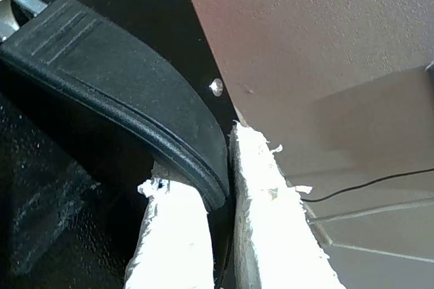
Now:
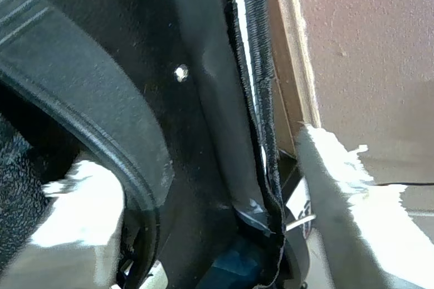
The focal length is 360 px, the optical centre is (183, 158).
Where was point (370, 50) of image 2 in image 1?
[267, 85]
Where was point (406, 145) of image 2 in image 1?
[337, 153]
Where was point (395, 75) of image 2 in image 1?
[295, 99]
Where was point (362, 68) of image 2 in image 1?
[269, 99]
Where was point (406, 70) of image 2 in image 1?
[301, 94]
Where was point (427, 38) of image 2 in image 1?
[300, 66]
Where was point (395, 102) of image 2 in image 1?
[307, 120]
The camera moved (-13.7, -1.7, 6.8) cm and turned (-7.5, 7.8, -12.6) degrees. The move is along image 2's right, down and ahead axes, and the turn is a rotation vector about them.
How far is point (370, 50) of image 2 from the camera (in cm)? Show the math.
In image 1: (267, 85)
Lens distortion: small
With the camera's turn undone = (267, 85) rotated by (7.5, -7.8, 12.6) degrees = (238, 52)
Parallax in x = 238 - 370 = -132 px
Pixels from centre = 238 - 183 = 55 px
Depth = (focal length * move right - pixels from centre * move ahead) / parallax = (360 * (-13.7) - 55 * 6.8) / (-132) = (-4932 - 374) / (-132) = -5306 / (-132) = 40.2 cm
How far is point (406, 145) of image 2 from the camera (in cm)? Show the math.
In image 1: (337, 153)
Lens distortion: small
With the camera's turn undone = (337, 153) rotated by (7.5, -7.8, 12.6) degrees = (285, 134)
Parallax in x = 285 - 406 = -121 px
Pixels from centre = 285 - 183 = 102 px
Depth = (focal length * move right - pixels from centre * move ahead) / parallax = (360 * (-13.7) - 102 * 6.8) / (-121) = (-4932 - 693.6) / (-121) = -5625.6 / (-121) = 46.5 cm
